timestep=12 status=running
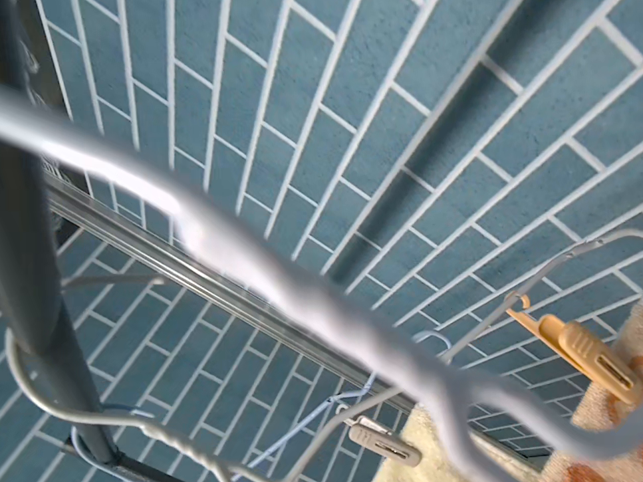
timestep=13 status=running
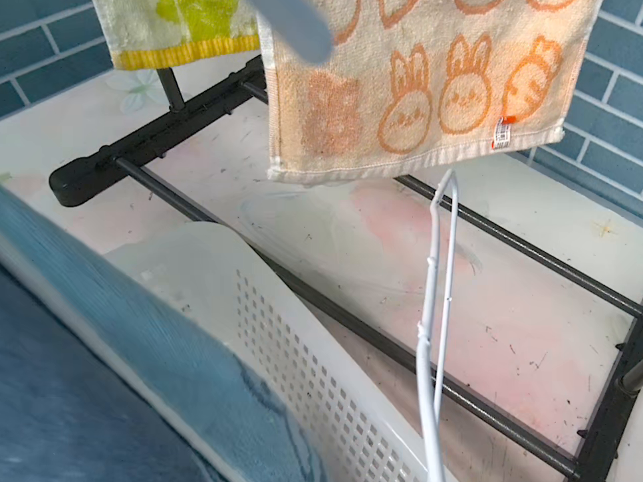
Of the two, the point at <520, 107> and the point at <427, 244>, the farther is the point at <427, 244>.
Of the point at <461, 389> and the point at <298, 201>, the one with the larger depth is the point at <298, 201>.
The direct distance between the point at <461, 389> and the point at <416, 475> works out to 5.2in.
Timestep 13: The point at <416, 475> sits 10.1in from the camera.
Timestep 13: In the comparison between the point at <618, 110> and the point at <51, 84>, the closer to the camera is the point at <618, 110>.
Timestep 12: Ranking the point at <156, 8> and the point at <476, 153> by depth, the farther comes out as the point at <156, 8>.
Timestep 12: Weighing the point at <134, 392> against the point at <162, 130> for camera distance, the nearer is the point at <162, 130>.
